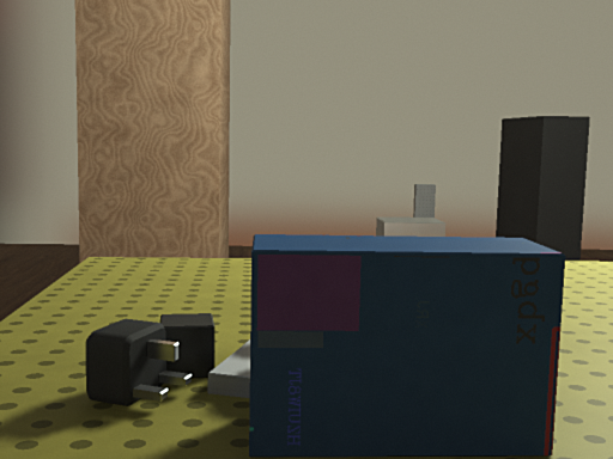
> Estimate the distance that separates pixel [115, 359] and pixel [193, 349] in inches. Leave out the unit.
2.1
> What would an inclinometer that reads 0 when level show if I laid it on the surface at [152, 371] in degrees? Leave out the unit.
89
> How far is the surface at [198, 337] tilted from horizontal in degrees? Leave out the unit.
90
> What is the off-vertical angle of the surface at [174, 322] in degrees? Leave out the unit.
88
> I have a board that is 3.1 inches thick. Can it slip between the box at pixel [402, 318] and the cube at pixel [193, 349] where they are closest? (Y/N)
N
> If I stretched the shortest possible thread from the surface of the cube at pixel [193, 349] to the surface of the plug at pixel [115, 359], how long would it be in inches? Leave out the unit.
0.2
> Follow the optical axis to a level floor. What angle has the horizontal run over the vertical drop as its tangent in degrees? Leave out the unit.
83
